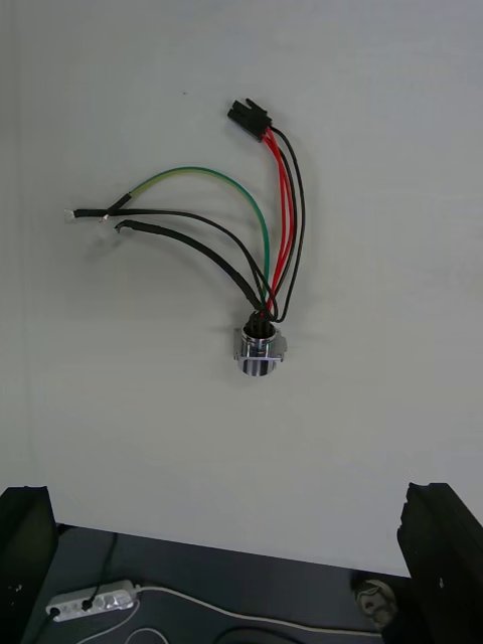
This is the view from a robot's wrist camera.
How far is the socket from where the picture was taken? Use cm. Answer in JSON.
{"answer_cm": 24.9}
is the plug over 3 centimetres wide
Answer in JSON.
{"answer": false}
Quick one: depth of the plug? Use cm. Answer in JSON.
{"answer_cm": 23.6}
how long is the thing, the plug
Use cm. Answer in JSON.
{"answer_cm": 2.5}
